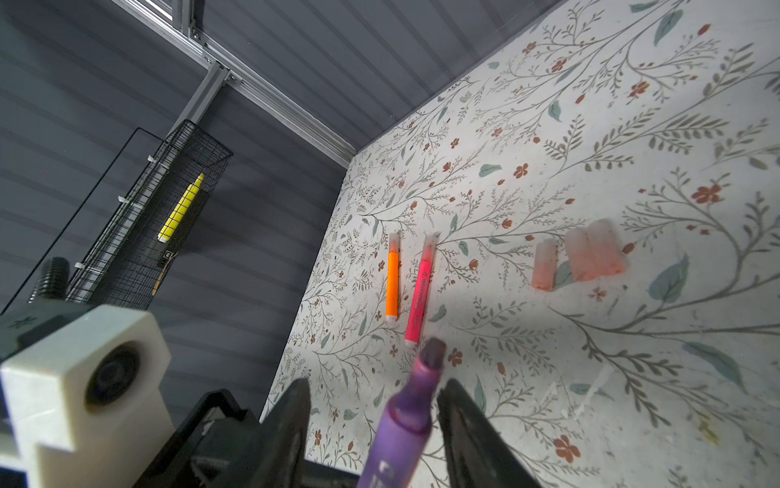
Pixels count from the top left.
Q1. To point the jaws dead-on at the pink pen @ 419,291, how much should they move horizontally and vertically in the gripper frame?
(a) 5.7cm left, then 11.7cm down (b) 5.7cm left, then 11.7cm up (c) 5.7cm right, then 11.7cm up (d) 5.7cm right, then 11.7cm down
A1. d

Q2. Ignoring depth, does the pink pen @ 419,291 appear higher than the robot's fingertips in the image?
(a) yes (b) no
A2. a

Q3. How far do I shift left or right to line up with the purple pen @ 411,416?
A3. 1.2cm right.

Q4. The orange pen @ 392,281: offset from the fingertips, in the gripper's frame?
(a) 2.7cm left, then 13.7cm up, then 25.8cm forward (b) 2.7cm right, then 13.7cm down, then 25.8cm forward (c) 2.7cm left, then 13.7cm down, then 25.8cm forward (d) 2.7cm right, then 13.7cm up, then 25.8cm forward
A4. b

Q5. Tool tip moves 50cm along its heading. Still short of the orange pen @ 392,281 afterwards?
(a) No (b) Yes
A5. a

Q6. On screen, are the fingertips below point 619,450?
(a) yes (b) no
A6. b

